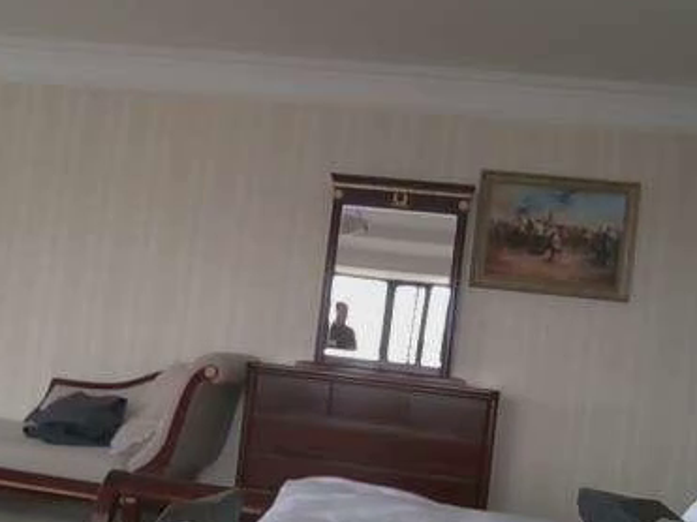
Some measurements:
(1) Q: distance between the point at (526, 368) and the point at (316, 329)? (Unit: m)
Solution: 1.09 metres
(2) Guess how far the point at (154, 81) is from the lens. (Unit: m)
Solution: 4.15 metres
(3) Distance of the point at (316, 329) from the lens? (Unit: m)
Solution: 3.84 metres
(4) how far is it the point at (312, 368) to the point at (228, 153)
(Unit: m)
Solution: 1.34 metres
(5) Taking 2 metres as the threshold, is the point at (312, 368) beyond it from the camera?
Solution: Yes
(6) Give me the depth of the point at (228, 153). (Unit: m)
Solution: 4.04 metres
